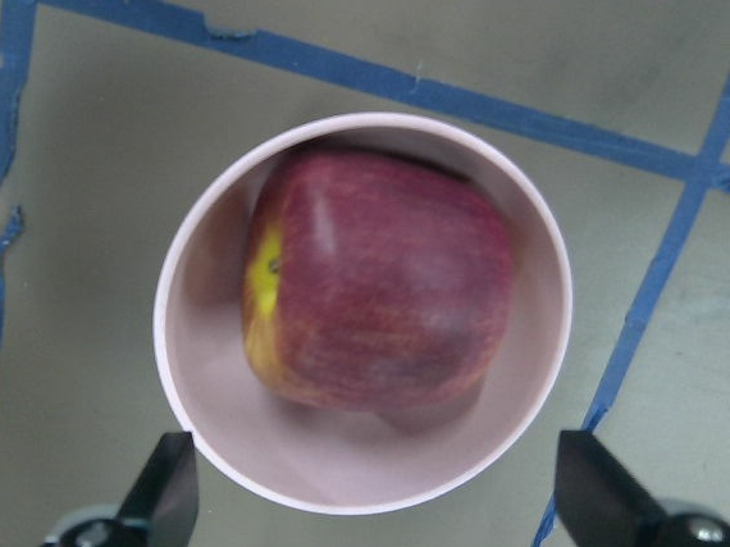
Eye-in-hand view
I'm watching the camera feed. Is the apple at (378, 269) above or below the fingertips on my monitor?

Above

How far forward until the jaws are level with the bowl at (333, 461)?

4.3 cm

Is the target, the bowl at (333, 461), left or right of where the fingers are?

Left

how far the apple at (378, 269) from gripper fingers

4.9 cm

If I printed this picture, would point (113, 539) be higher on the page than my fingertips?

No

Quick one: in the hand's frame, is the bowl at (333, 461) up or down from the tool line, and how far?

2.5 cm down

